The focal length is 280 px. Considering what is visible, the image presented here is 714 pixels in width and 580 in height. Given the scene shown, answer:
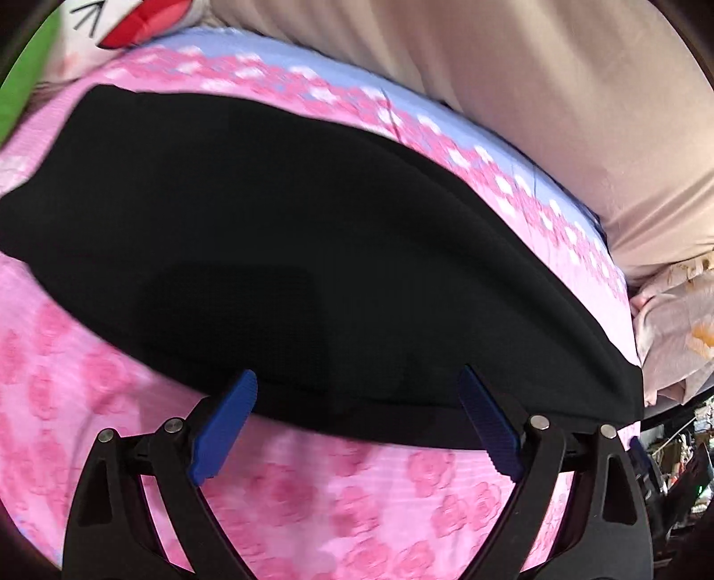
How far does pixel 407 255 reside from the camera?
179 mm

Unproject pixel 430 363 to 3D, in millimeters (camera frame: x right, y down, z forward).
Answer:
(46, 45, 160)

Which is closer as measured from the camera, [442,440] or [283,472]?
[283,472]

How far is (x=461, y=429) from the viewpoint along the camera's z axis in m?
0.153

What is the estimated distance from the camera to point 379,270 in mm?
168

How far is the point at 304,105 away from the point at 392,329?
0.251 m

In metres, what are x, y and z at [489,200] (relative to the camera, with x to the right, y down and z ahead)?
(0.165, -0.111, 0.298)

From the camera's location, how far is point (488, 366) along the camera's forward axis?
179 mm

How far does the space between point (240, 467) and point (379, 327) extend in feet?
0.353

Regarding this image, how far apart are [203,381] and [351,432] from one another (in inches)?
3.11

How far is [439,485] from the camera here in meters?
0.136

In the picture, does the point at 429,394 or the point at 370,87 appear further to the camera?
the point at 370,87

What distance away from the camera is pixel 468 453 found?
0.498ft

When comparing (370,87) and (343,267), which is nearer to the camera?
(343,267)

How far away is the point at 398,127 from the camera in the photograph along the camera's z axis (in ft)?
0.945

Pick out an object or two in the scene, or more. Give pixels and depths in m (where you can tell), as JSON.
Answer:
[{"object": "black pants", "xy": [284, 249], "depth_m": 0.149}, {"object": "white cartoon-face pillow", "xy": [134, 22]}, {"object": "pale floral blanket", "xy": [679, 330]}, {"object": "big beige cover", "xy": [535, 112], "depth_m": 0.278}, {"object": "pink rose-print bedsheet", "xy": [339, 499], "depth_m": 0.114}]

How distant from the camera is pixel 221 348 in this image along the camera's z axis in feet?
0.389

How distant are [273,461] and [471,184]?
335mm
